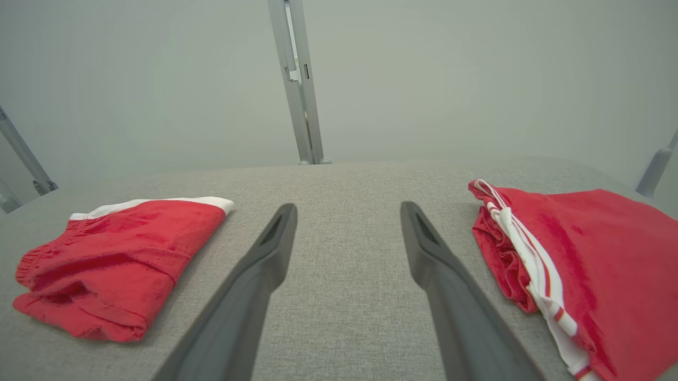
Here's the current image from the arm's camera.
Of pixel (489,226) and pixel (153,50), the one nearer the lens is pixel (489,226).
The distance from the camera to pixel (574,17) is 55.1 cm.
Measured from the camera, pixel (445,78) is 64.7 cm away.
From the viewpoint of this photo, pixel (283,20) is 61.2 cm away.
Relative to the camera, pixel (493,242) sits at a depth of 24.6 cm.
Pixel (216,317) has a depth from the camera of 6.3 cm.
